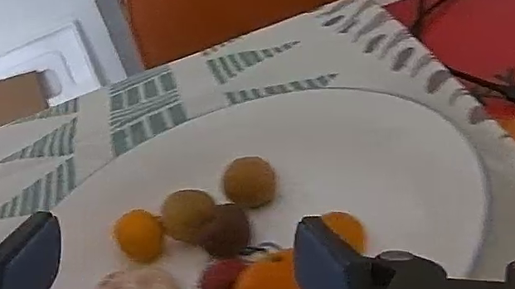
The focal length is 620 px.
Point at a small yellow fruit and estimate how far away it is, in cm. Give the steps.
Position in the image: (139, 232)
Opposite edges: (122, 216), (160, 254)
Span in the image = √((160 - 122)² + (254 - 216)²) = 54 px
Physical span ≈ 2.6 cm
Distance = focal length · physical span / span in the image = 620 · 2.6 / 54 = 29.9 cm
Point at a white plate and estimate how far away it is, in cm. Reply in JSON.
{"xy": [374, 157], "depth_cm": 26.7}
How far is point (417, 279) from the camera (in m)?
0.09
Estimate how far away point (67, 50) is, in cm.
174.5
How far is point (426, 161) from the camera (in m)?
0.24
